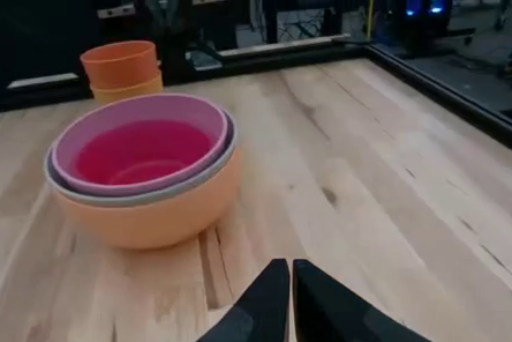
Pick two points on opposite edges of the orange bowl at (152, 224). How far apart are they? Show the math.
Real size ≈ 13.5 cm
Edge pixels: (79, 224), (238, 189)
Size in pixels = √((238 − 79)² + (224 − 189)²) = 163 px
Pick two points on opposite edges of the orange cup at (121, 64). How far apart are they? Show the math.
Real size ≈ 7.3 cm
Edge pixels: (86, 72), (155, 58)
Size in pixels = √((155 − 86)² + (72 − 58)²) = 70 px
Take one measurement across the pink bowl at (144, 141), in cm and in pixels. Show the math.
Real size ≈ 14.6 cm
Edge pixels: (52, 162), (226, 127)
Size in pixels = √((226 − 52)² + (162 − 127)²) = 177 px
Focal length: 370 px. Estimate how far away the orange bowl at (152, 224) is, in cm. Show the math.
Depth = focal length × real size ÷ size in pixels = 370 × 13.5 ÷ 163 = 30.6 cm
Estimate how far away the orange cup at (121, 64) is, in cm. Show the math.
Depth = focal length × real size ÷ size in pixels = 370 × 7.3 ÷ 70 = 38.6 cm
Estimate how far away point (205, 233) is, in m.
0.350
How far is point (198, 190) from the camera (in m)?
0.289
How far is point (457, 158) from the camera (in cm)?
41.7
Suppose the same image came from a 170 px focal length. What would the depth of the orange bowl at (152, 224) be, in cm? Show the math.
Depth = focal length × real size ÷ size in pixels = 170 × 13.5 ÷ 163 = 14.1 cm
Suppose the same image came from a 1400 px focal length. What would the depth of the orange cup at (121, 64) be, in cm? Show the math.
Depth = focal length × real size ÷ size in pixels = 1400 × 7.3 ÷ 70 = 146.0 cm
